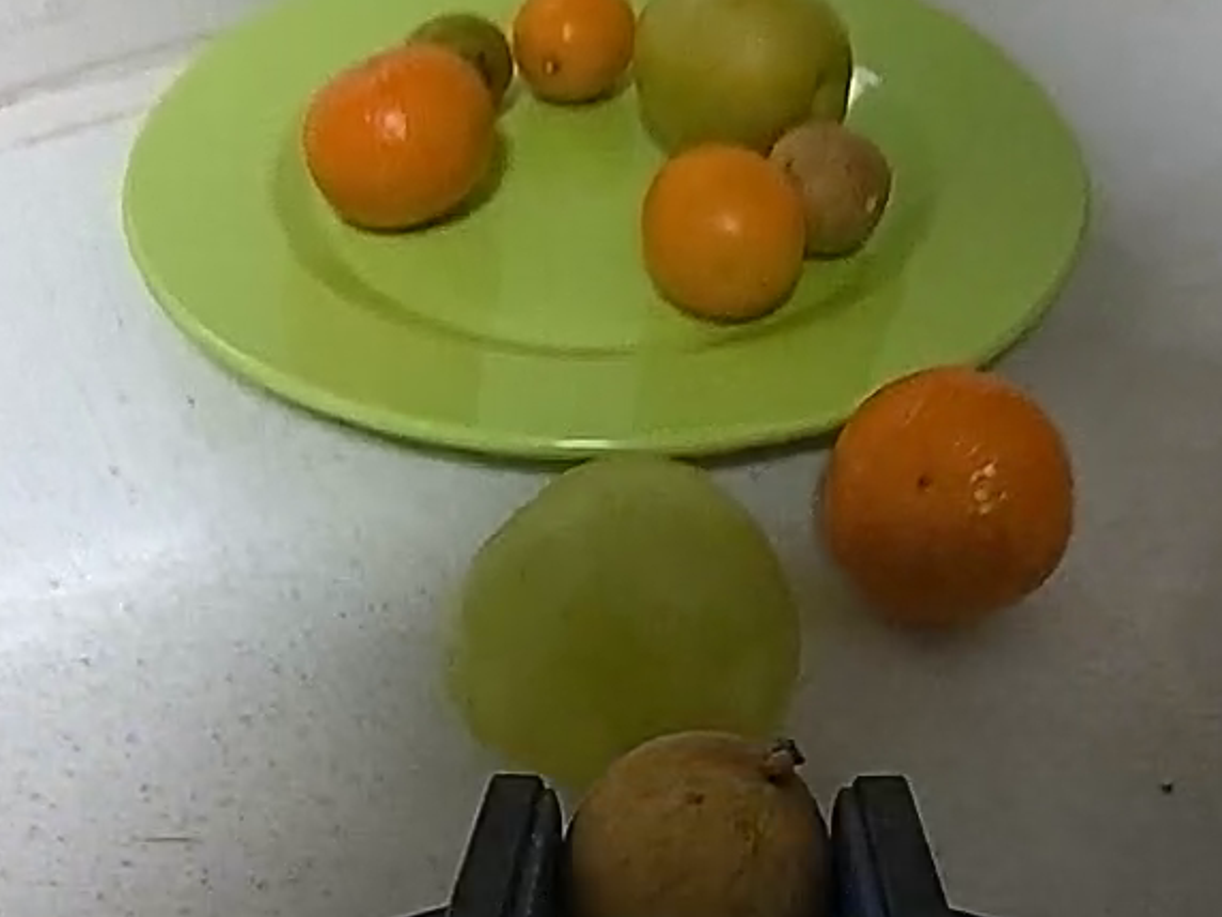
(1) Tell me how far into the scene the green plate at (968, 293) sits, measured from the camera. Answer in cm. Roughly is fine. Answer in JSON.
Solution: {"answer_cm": 26}
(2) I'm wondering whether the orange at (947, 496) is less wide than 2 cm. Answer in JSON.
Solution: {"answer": false}
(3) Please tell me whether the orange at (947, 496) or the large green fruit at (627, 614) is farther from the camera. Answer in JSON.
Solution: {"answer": "orange"}
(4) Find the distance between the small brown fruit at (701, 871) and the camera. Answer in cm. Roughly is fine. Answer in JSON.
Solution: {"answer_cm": 11}
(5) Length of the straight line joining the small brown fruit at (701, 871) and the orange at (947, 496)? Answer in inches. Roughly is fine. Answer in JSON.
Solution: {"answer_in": 4}
